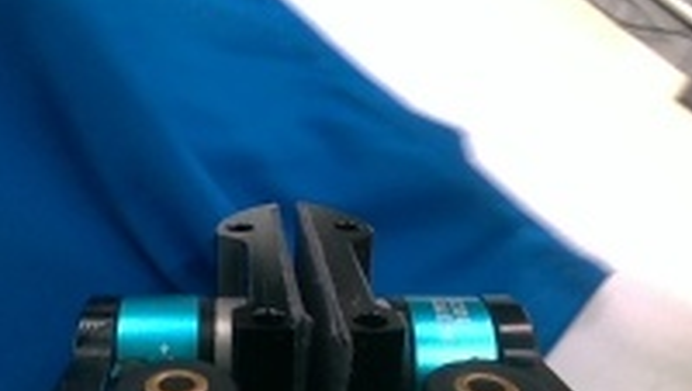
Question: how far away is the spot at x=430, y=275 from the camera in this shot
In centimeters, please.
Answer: About 22.5 centimeters

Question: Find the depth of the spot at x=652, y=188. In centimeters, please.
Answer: About 32.7 centimeters

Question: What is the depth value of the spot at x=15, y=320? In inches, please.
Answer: About 5.9 inches

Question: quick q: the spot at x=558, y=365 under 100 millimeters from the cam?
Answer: No

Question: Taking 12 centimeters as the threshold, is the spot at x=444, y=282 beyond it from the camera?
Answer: Yes

